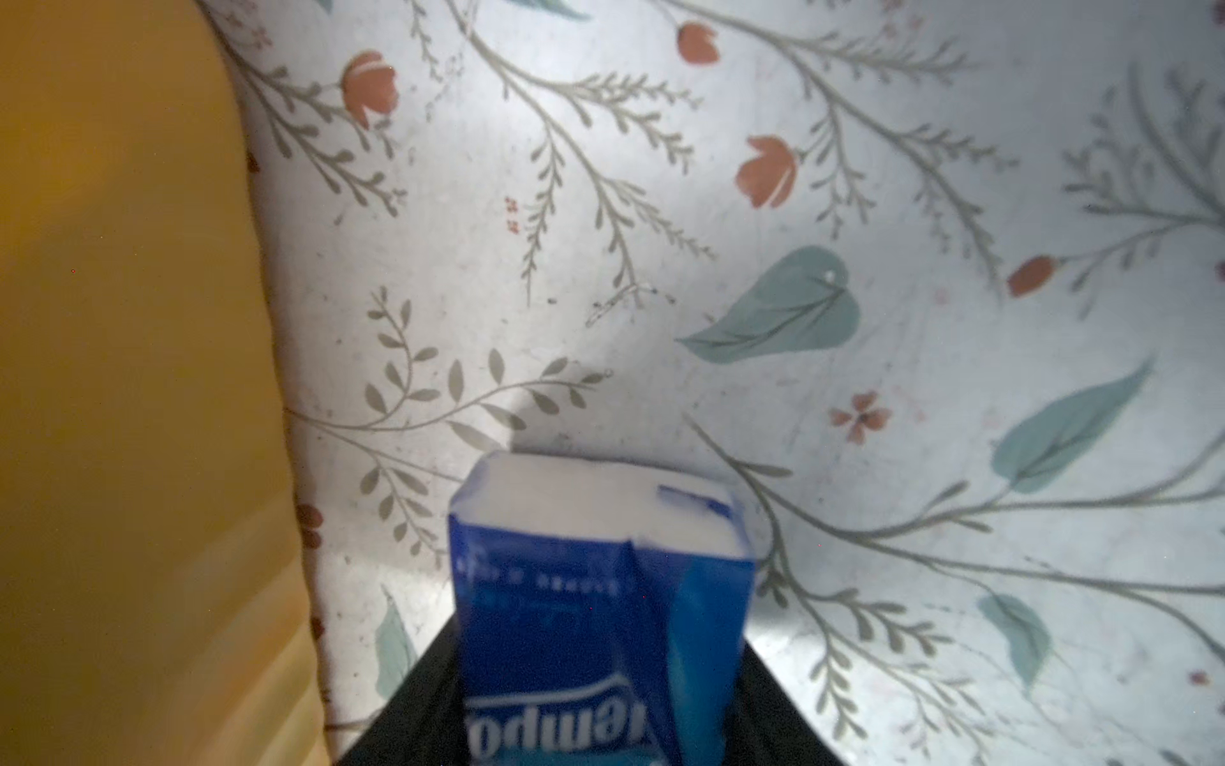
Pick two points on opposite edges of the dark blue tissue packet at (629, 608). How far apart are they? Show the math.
Physical size ≈ 4.6 cm
Edges: (455, 608), (746, 608)
Size in the image = 746 − 455 = 291 px
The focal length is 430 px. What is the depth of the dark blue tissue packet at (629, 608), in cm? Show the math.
Distance = focal length × physical size / size in the image = 430 × 4.6 / 291 = 6.8 cm
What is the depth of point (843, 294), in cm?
8.5
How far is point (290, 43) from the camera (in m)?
0.082
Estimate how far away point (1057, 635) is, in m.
0.098
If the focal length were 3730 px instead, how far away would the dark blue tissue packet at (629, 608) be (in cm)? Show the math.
Distance = focal length × physical size / size in the image = 3730 × 4.6 / 291 = 59.0 cm
